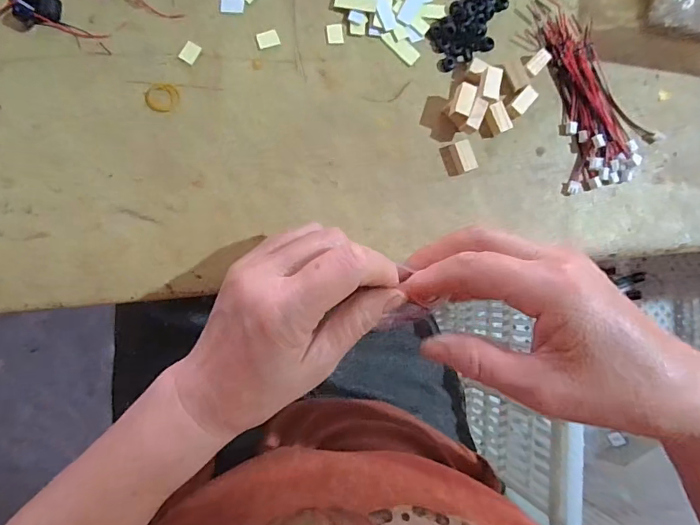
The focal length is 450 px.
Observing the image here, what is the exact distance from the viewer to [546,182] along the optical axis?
0.33 m

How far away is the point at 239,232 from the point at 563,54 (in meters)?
0.26

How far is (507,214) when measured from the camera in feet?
1.05

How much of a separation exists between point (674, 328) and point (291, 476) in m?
0.81

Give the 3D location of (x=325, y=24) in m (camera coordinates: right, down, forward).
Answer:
(-0.017, -0.160, 0.304)

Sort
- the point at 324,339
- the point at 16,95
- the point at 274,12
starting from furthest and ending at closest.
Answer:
the point at 274,12, the point at 16,95, the point at 324,339

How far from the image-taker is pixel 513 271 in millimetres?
205

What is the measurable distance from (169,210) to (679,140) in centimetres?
37.1

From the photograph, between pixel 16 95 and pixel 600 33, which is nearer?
pixel 16 95

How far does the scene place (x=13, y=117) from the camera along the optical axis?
25.9 centimetres

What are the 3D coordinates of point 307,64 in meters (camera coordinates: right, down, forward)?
(-0.029, -0.131, 0.299)

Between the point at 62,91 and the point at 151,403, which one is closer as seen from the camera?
the point at 151,403

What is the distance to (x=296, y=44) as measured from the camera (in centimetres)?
29.8

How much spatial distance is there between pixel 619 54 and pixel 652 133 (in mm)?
65

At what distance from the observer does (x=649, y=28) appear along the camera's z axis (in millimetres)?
354

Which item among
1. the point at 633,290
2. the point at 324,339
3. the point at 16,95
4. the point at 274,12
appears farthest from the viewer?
the point at 633,290

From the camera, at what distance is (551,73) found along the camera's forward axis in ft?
1.10

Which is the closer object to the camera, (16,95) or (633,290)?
(16,95)

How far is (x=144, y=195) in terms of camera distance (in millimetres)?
269

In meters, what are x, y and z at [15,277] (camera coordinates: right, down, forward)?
(-0.190, 0.008, 0.246)

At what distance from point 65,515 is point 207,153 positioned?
217mm

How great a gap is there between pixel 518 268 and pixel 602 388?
0.194ft

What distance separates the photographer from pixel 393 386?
46.7 centimetres
